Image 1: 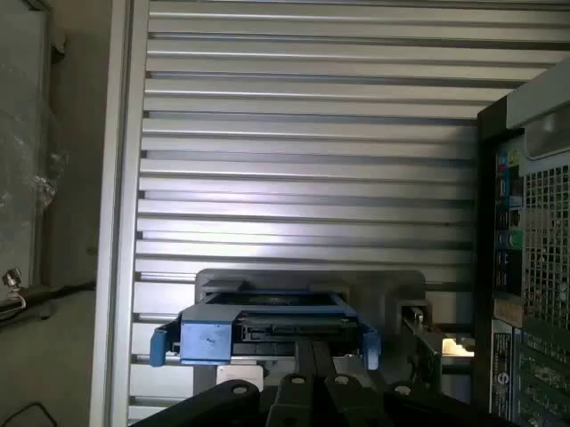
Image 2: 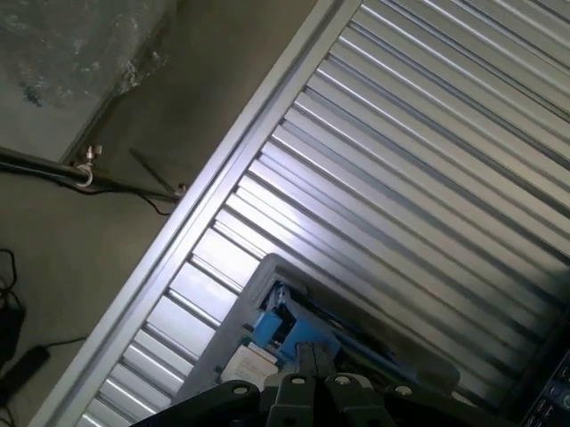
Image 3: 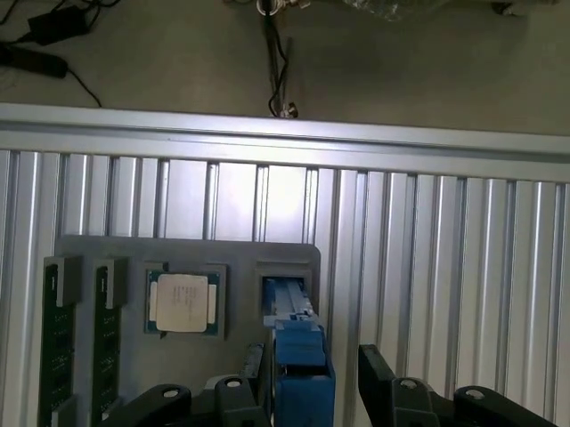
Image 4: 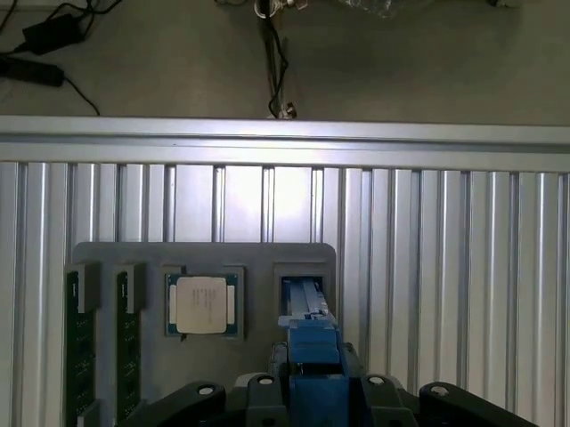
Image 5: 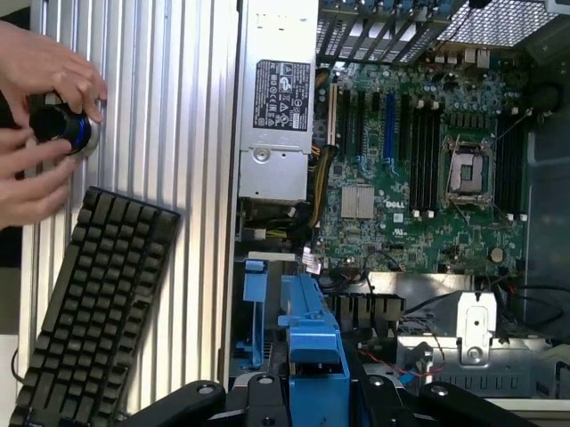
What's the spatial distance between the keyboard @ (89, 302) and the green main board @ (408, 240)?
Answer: About 17.0 in.
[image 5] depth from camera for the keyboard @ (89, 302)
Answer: About 17.6 in.
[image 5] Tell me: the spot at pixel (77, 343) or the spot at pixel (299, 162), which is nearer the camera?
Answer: The spot at pixel (299, 162).
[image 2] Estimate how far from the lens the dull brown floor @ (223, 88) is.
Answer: About 47.5 in.
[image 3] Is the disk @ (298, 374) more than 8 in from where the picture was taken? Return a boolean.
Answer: False
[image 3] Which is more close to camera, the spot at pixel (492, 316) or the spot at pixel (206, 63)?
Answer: The spot at pixel (492, 316).
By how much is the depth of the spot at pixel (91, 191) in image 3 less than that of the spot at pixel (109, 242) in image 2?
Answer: 36.8 in.
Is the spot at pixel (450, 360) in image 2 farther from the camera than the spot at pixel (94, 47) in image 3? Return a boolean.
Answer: False
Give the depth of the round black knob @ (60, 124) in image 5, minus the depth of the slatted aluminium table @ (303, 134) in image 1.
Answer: 3.4 in.
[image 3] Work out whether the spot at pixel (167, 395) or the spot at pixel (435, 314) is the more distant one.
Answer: The spot at pixel (435, 314).
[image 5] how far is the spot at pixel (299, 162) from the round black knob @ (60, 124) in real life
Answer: About 12.3 in.
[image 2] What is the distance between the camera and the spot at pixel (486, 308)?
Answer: About 13.0 in.
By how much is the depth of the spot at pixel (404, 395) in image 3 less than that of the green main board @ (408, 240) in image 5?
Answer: 15.2 in.
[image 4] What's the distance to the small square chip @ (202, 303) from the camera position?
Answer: About 10.1 in.
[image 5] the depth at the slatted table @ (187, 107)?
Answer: About 19.1 in.
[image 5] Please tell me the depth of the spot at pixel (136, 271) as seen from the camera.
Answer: About 17.7 in.
